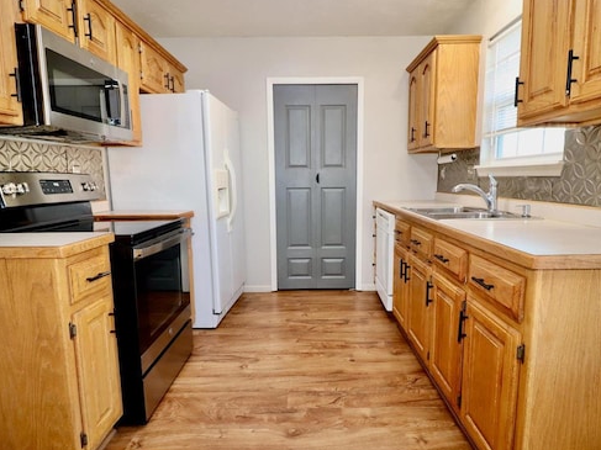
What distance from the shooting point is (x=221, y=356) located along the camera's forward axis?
101 inches

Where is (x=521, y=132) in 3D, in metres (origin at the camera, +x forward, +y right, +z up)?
(2.49, 1.42, 0.59)

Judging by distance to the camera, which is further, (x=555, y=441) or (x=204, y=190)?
(x=204, y=190)

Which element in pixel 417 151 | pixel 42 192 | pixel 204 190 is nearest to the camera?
pixel 42 192

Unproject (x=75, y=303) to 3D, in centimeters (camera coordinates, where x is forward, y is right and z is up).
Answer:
(145, -83, -29)

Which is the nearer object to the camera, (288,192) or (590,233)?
(590,233)

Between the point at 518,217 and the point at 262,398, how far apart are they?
1732 mm

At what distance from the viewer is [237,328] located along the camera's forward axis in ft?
10.0

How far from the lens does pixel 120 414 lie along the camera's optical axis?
5.81 ft

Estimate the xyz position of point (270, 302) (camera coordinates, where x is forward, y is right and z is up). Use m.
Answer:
(3.70, -0.28, -0.74)

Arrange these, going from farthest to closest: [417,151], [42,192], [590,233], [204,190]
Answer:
[417,151]
[204,190]
[42,192]
[590,233]

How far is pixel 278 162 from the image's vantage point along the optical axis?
3917 millimetres

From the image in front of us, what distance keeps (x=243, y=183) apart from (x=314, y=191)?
2.32 feet

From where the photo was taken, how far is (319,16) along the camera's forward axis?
10.8ft

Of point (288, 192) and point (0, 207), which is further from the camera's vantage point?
point (288, 192)

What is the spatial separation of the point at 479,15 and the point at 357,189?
174 centimetres

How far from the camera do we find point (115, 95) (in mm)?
2318

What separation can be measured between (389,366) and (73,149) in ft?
8.05

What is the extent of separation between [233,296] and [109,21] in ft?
7.33

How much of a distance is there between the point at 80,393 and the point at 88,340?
192 mm

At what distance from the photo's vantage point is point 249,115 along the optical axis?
3866mm

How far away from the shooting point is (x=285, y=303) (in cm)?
366

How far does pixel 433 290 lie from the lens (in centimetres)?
202
